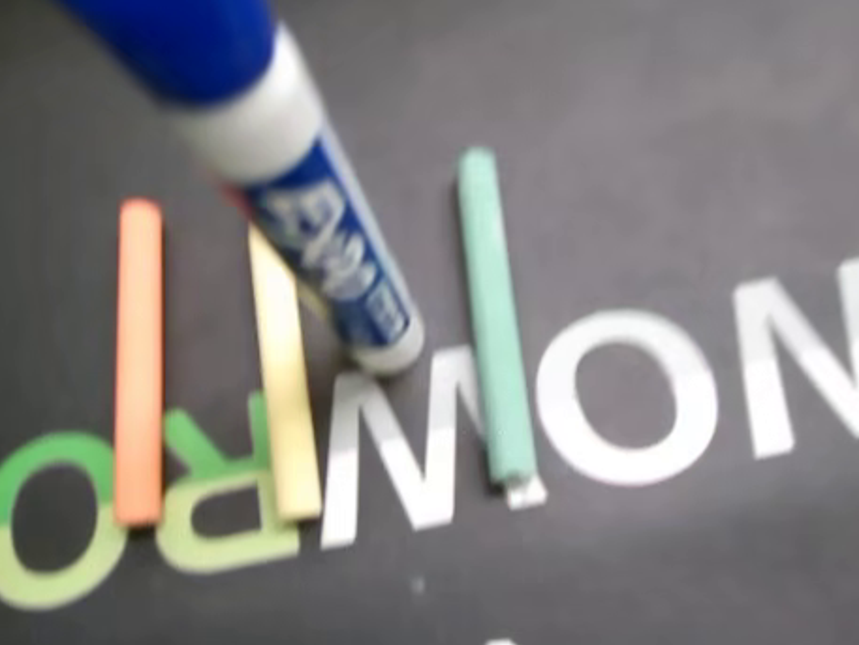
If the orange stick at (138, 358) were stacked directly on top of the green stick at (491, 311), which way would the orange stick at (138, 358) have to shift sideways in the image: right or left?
right
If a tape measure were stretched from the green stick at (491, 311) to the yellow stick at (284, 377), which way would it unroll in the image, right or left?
left
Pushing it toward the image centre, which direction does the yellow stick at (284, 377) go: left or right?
right
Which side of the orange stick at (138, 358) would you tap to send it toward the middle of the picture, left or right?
left
